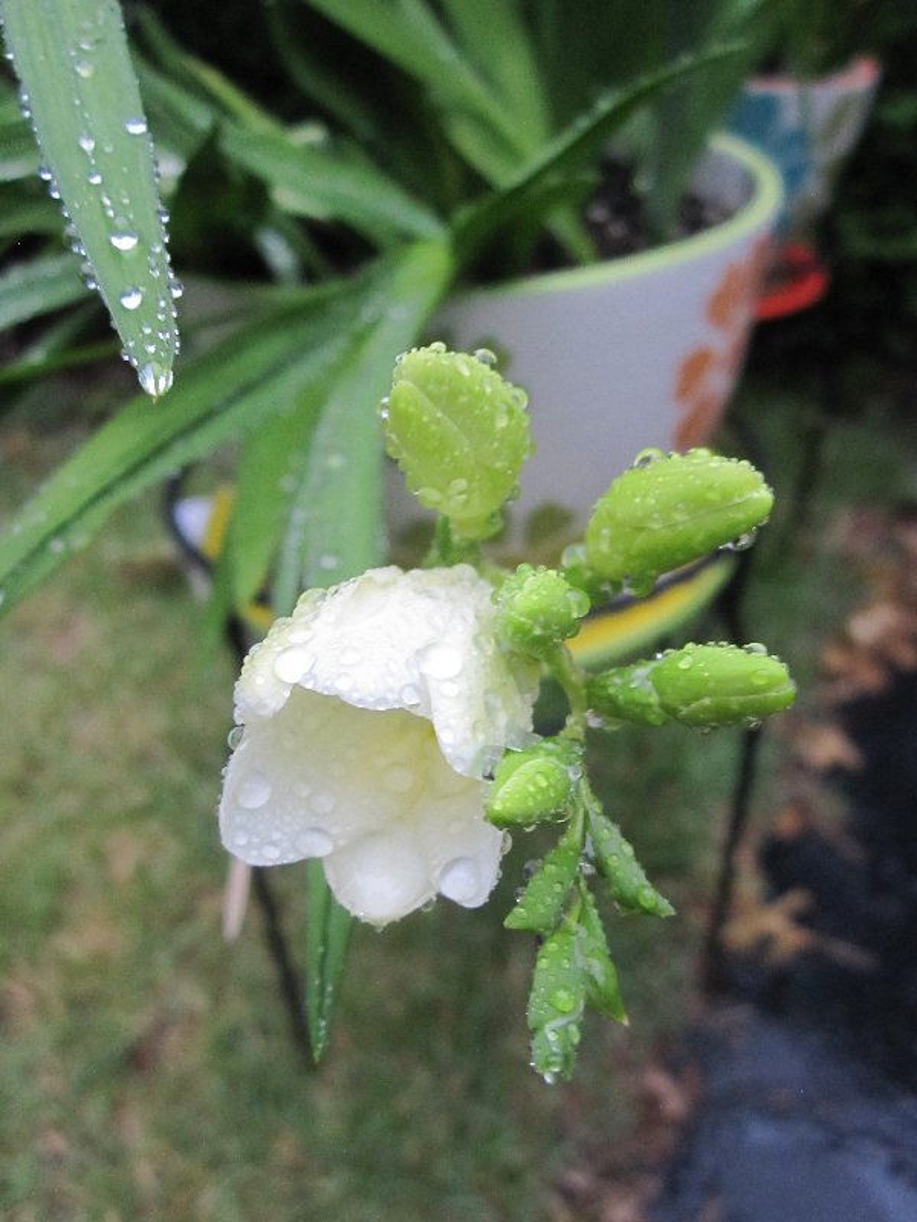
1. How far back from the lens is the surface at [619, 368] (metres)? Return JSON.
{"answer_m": 0.308}
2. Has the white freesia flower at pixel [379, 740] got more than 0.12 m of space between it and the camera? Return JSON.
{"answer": true}
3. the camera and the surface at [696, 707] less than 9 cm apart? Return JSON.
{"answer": false}
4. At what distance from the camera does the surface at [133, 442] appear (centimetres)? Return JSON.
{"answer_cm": 26.8}
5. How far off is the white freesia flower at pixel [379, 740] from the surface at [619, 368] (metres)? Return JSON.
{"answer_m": 0.124}
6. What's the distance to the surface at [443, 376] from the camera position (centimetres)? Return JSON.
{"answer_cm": 20.6}
